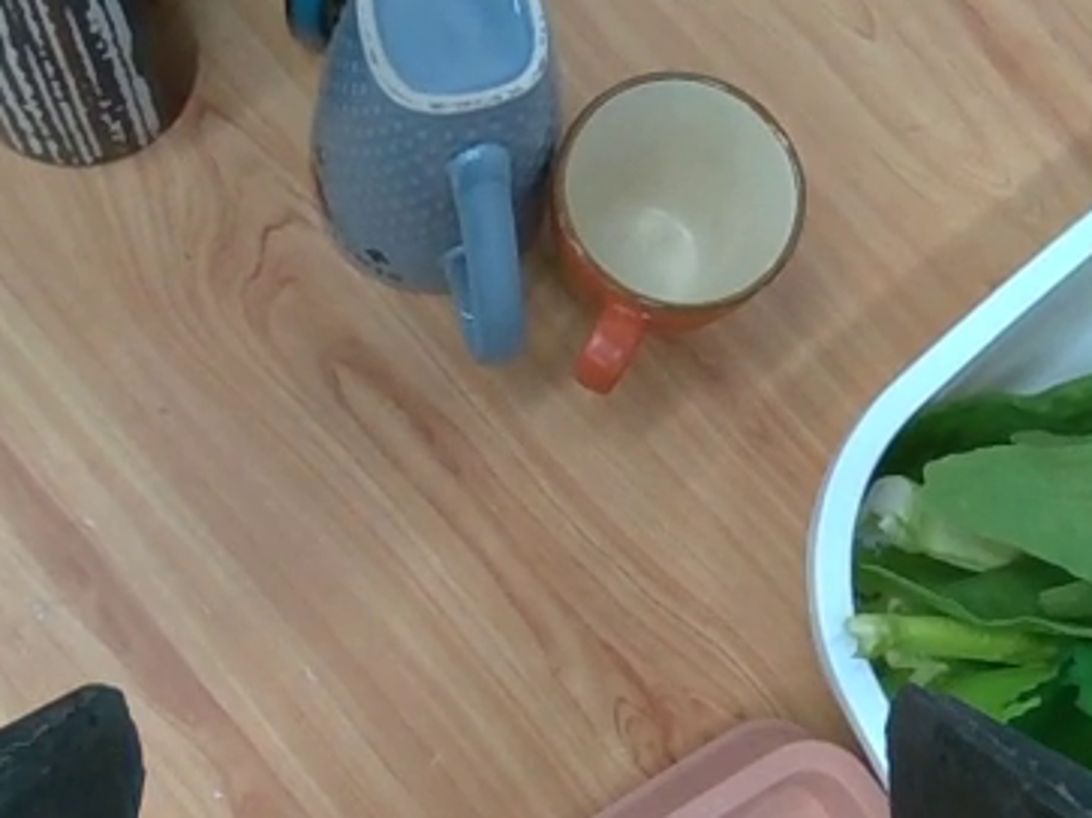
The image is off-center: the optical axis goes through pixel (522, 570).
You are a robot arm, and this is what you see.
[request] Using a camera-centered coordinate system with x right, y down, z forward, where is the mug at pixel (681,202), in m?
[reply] (0.041, -0.095, 0.332)
